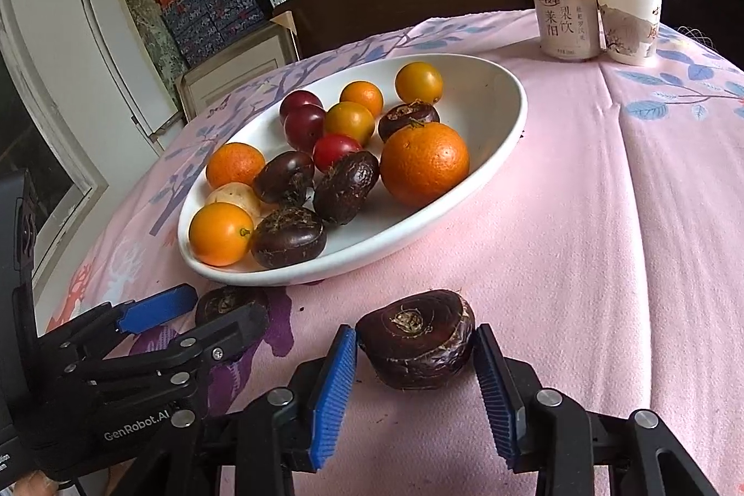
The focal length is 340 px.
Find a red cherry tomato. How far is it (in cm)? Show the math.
Location: (330, 148)
Endpoints: (314, 161), (350, 137)
Span in pixels = sqrt((350 - 314)^2 + (161 - 137)^2) = 43 px
Physical span ≈ 2.7 cm
Depth = focal length * physical span / span in pixels = 340 * 2.7 / 43 = 21.3 cm
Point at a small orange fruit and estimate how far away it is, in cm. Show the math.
Location: (424, 160)
Endpoints: (385, 186), (459, 135)
Span in pixels = sqrt((459 - 385)^2 + (186 - 135)^2) = 90 px
Physical span ≈ 4.3 cm
Depth = focal length * physical span / span in pixels = 340 * 4.3 / 90 = 16.2 cm
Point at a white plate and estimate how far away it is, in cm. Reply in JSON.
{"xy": [482, 103], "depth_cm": 22.1}
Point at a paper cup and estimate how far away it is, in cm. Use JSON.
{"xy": [628, 4], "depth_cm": 19.2}
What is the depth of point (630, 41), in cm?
22.1
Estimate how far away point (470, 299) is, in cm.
14.2
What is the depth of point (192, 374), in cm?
9.7
